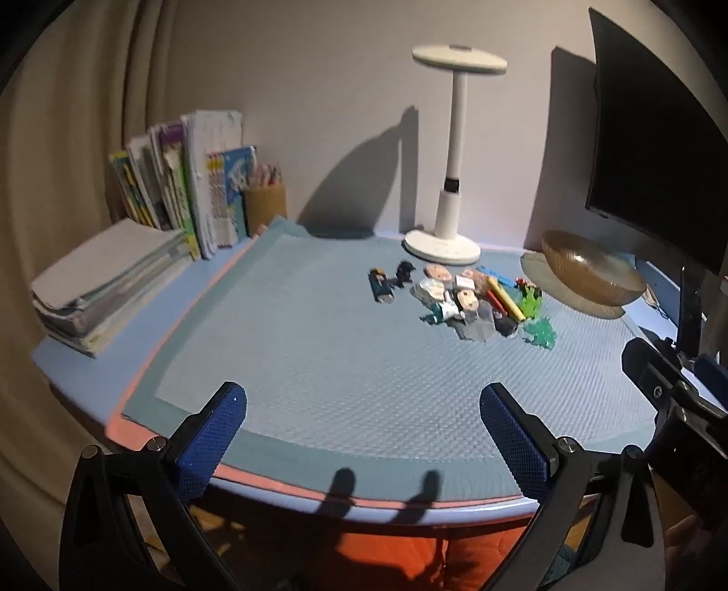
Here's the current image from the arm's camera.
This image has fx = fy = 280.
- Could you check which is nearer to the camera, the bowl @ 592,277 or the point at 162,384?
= point at 162,384
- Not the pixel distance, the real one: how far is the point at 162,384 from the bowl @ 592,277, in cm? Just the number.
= 60.9
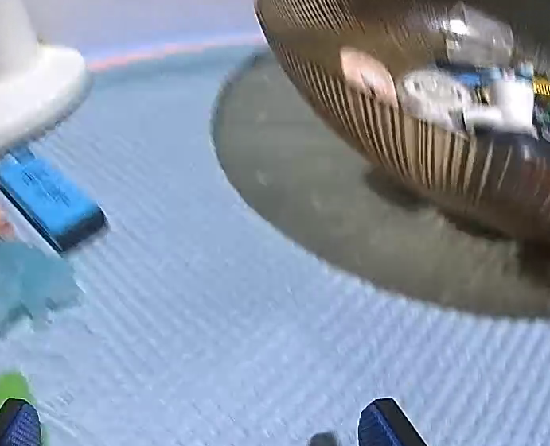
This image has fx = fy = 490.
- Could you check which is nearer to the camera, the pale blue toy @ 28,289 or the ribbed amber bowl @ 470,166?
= ribbed amber bowl
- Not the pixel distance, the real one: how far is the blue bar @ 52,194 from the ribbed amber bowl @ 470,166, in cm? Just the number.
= 17.2
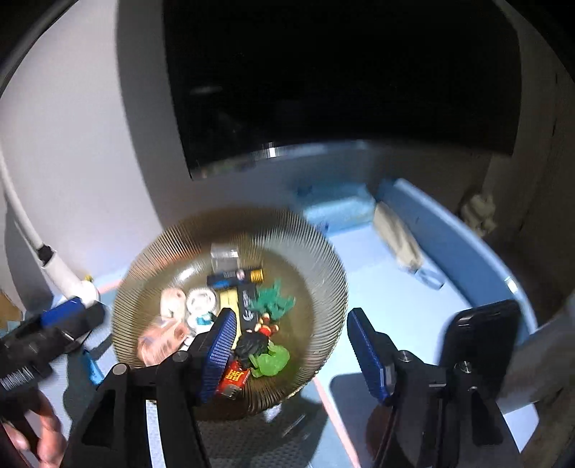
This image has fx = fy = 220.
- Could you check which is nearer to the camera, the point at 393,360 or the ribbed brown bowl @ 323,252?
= point at 393,360
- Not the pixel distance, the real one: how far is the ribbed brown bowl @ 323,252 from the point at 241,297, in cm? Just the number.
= 11.7
